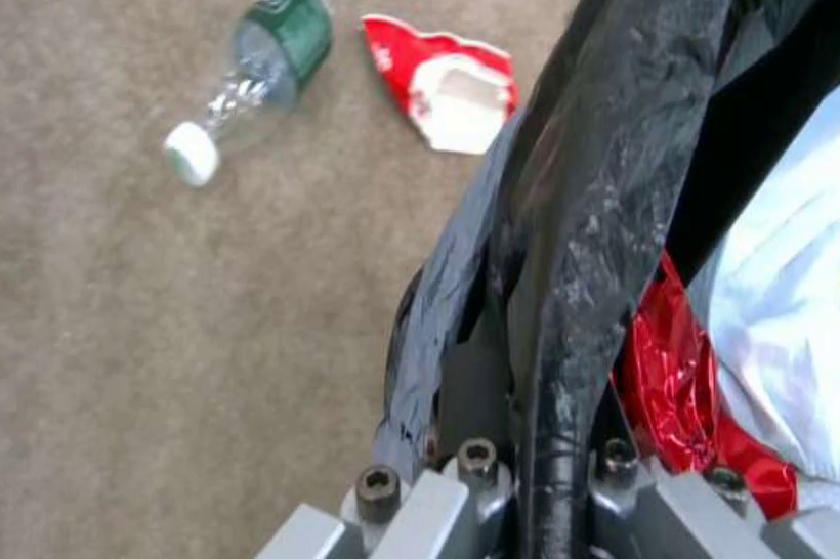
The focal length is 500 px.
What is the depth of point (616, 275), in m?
0.089
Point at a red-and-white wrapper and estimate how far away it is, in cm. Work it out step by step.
Location: (445, 80)
Edges: (421, 135), (447, 33)
Span in pixels = √((447 - 421)² + (135 - 33)²) = 105 px
True span ≈ 10.4 cm
Depth = focal length × true span / span in pixels = 500 × 10.4 / 105 = 49.5 cm
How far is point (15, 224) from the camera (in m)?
0.326
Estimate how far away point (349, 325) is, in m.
0.423
